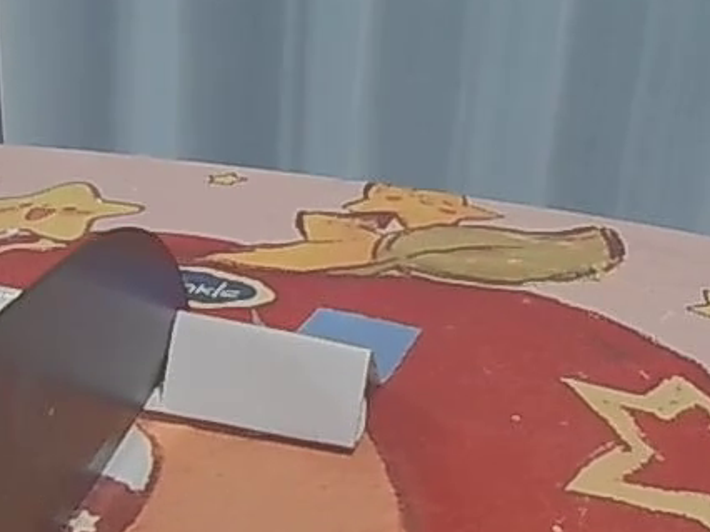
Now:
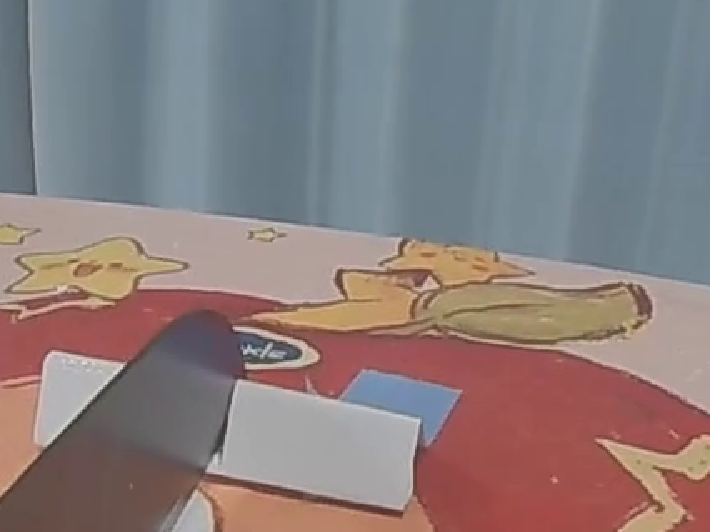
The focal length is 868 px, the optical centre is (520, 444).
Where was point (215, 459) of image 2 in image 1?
[155, 395]
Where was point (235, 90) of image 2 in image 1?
[206, 44]
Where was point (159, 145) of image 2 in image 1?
[128, 98]
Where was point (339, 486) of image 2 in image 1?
[287, 423]
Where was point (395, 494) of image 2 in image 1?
[346, 431]
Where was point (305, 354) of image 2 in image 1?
[259, 293]
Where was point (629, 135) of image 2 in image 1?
[607, 89]
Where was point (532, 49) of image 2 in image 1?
[508, 0]
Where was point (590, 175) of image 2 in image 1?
[567, 130]
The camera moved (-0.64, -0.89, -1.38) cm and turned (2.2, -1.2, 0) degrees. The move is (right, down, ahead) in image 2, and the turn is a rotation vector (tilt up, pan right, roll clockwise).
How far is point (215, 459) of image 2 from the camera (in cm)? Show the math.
In image 1: (155, 395)
Lens distortion: too large to triangulate
Depth by eye ≈ 23.8 cm
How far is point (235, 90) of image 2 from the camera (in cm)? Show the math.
In image 1: (206, 44)
Lens distortion: too large to triangulate
Depth by eye ≈ 90.7 cm
